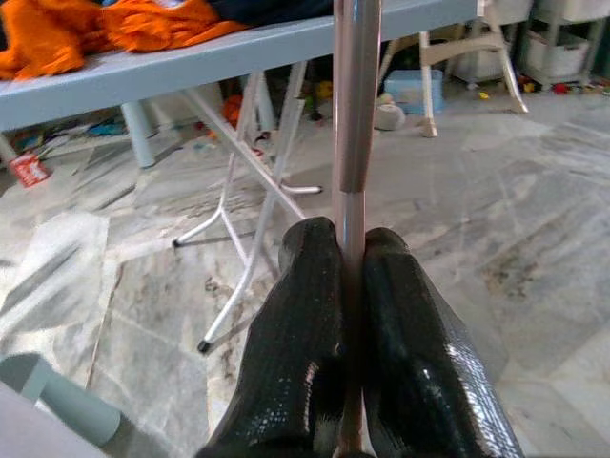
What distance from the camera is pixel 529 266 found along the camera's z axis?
43.01 inches

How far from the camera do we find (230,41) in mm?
556

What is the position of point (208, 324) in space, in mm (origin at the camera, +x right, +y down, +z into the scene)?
(-269, 281, 1087)

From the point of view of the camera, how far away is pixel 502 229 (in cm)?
123.1

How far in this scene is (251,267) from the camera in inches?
40.52

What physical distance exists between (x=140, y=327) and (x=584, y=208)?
4.723ft

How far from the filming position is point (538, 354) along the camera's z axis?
0.888 metres

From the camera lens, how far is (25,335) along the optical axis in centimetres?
115.8

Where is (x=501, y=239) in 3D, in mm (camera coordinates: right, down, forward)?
(608, 48, 1191)

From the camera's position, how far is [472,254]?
115.9cm

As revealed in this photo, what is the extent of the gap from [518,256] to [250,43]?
0.978 meters

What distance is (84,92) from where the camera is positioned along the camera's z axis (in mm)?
484

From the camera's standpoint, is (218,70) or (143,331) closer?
(218,70)

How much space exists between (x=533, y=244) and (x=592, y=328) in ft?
0.995

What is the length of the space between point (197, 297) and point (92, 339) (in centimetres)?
30.9

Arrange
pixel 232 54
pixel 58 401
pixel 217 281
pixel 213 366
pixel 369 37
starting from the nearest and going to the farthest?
1. pixel 369 37
2. pixel 232 54
3. pixel 58 401
4. pixel 213 366
5. pixel 217 281

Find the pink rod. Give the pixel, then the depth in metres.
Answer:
(355, 94), 0.069 metres

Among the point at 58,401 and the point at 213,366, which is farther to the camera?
the point at 213,366
